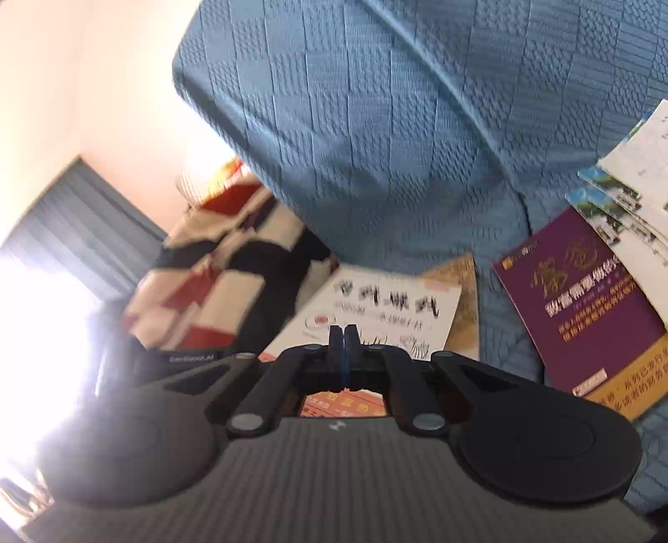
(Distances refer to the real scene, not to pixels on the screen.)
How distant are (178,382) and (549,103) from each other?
401 mm

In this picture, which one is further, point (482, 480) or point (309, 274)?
point (309, 274)

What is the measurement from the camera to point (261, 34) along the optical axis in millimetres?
350

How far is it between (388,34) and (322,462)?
0.401 metres

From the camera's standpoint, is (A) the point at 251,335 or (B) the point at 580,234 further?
(A) the point at 251,335

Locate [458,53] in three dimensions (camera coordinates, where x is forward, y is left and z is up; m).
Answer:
(0.267, -0.131, 0.227)

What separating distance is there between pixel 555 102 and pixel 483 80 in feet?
0.296

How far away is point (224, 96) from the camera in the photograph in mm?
446

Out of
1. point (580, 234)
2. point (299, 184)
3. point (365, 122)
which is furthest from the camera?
point (299, 184)

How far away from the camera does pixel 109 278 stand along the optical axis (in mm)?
2445

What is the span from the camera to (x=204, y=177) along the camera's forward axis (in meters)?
2.000

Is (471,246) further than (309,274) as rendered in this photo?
No

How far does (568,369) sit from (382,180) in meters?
0.375

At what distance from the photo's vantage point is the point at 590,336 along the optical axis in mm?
167

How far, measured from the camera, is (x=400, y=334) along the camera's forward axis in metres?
0.320

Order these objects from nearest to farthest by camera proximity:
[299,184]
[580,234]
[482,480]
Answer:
[482,480], [580,234], [299,184]

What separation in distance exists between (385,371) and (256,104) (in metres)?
0.476

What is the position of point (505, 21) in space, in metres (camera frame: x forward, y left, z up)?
(0.220, -0.177, 0.255)

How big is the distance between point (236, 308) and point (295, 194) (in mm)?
222

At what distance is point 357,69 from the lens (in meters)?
0.350

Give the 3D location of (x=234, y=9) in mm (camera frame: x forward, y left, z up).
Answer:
(326, 155, 372)

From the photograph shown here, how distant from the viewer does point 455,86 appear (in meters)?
0.296

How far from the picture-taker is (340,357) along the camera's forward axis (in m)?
0.099
